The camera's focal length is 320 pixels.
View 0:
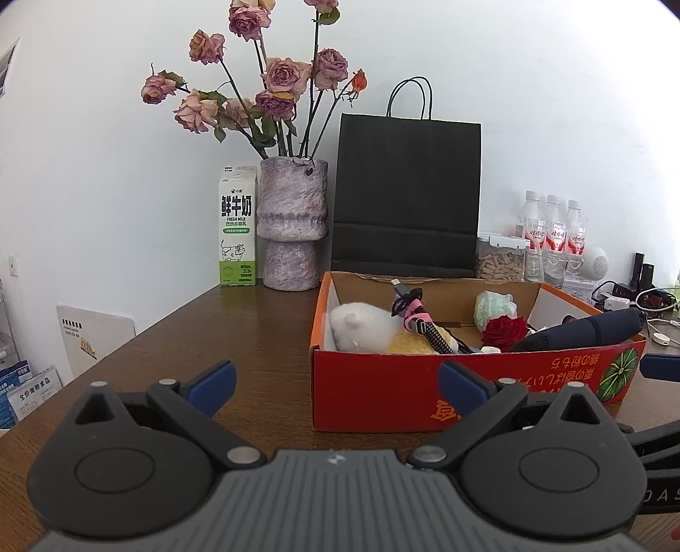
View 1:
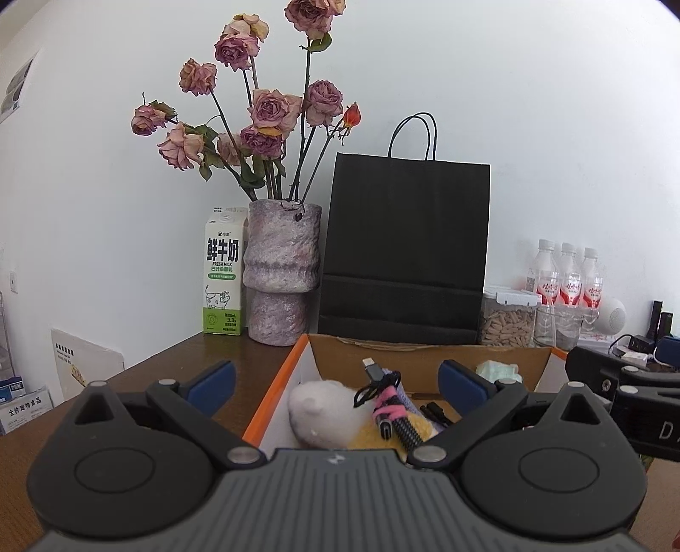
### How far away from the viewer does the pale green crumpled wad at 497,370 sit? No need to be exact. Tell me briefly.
32 centimetres from the camera.

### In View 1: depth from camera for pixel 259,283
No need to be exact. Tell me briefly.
Maybe 50 centimetres.

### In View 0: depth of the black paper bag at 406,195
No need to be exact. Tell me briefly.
Depth: 52 centimetres.

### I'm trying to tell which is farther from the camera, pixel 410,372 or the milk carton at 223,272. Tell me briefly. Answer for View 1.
Probably the milk carton at 223,272.

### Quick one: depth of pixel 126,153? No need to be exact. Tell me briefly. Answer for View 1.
Somewhere near 66 centimetres.

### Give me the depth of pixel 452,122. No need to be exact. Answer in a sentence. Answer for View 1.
It's roughly 54 centimetres from the lens.

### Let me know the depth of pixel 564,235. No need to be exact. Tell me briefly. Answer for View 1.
53 centimetres or so.

